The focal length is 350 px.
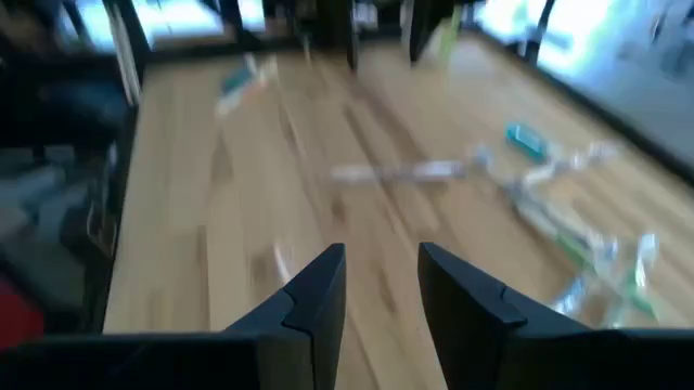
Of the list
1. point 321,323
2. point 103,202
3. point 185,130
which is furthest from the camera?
point 185,130

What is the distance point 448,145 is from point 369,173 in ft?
0.458

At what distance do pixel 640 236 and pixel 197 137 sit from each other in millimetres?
603

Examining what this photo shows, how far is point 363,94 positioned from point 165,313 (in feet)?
1.488

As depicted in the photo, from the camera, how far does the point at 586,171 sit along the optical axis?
1.632 feet

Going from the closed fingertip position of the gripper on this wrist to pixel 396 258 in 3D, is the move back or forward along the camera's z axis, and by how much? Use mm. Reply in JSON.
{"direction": "forward", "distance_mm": 277}

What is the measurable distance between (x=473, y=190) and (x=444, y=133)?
0.408 feet

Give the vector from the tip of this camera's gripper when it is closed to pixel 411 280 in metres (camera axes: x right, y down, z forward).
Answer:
(0.050, 0.072, 0.259)

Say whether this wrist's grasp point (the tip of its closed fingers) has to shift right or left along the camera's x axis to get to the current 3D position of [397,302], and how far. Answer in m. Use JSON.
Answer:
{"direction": "right", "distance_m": 0.033}

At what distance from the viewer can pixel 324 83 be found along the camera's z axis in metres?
0.641

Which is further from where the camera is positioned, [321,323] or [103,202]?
[103,202]

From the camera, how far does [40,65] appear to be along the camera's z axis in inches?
24.93

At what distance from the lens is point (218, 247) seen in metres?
0.388

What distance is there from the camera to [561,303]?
1.131 feet

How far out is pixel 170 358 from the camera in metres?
0.034

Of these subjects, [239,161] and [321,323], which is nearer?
[321,323]

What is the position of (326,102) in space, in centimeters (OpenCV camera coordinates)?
(-4.7, -15.7, 59.9)

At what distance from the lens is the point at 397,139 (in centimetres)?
53.7

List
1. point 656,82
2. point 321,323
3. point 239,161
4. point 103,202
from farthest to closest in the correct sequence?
1. point 656,82
2. point 239,161
3. point 103,202
4. point 321,323

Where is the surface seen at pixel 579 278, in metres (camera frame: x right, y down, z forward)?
(0.239, 0.090, 0.369)

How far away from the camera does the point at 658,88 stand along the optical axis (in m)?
2.426

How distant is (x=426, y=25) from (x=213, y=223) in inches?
12.21

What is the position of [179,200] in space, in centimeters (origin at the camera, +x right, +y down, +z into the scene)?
(-21.7, 0.8, 43.3)

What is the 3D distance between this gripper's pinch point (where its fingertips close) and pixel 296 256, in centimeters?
28.9

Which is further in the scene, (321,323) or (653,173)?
(653,173)

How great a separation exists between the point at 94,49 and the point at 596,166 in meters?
0.876

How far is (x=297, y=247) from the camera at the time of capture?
15.43 inches
